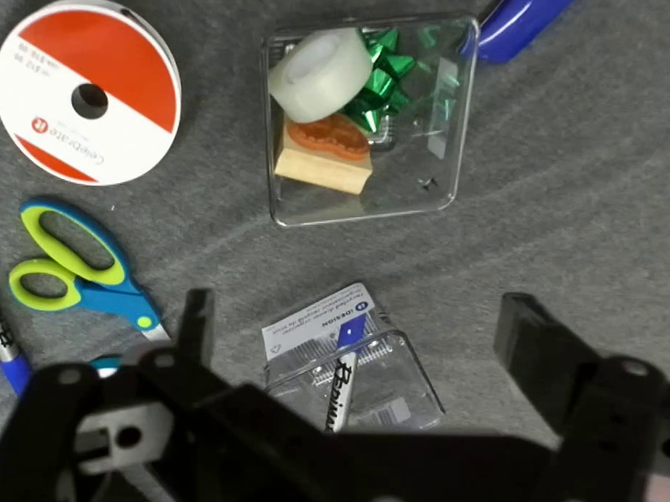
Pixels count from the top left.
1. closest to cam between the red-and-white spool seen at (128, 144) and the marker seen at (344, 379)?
The red-and-white spool.
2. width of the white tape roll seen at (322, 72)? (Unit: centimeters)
About 5.3 centimeters.
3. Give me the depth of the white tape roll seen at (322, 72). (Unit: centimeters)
About 26.3 centimeters.
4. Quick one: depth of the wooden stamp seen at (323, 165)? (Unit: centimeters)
About 28.9 centimeters.
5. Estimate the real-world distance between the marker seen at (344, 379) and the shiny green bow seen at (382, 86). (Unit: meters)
About 0.213 meters.
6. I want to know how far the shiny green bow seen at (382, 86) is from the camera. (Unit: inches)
About 11.9 inches.
